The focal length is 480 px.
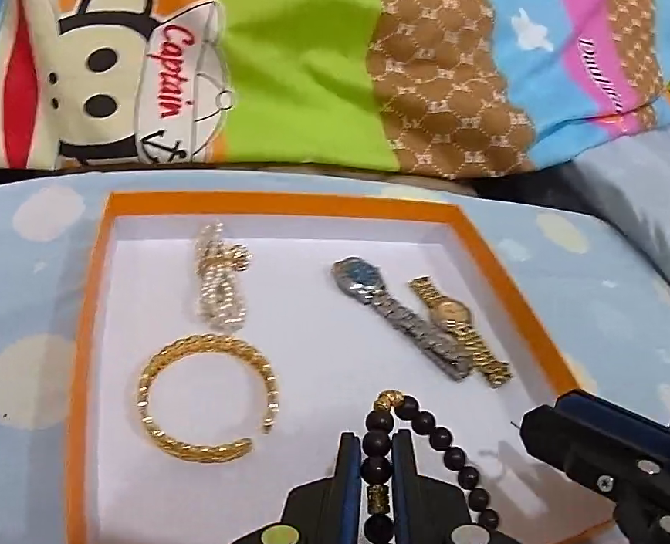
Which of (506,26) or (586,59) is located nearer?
(506,26)

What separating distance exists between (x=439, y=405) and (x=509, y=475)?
0.05 metres

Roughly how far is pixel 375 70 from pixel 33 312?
0.34 meters

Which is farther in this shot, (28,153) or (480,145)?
(480,145)

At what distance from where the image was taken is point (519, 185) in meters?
0.45

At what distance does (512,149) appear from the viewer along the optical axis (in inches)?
16.15

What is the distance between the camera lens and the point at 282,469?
16.8 centimetres

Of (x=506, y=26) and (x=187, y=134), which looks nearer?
(x=187, y=134)

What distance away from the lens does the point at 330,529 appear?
0.08m

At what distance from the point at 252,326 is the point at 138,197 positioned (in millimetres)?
93

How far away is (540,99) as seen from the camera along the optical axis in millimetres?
436

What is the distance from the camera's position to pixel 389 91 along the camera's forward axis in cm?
40.4

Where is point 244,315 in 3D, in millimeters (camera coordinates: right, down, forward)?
(-43, 20, 220)

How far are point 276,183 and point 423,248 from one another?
0.331 feet

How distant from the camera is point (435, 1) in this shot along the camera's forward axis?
15.82 inches

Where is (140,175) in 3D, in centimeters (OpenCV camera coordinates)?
(-12.4, -6.3, 28.2)

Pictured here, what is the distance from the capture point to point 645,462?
106 millimetres

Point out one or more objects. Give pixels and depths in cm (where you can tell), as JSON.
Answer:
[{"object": "gold bangle", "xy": [209, 397]}, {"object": "gold watch", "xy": [460, 331], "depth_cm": 23.9}, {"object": "silver watch", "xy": [402, 315], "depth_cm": 23.8}, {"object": "orange tray", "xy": [82, 408], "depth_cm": 14.6}, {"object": "dark bead bracelet", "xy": [456, 462]}]
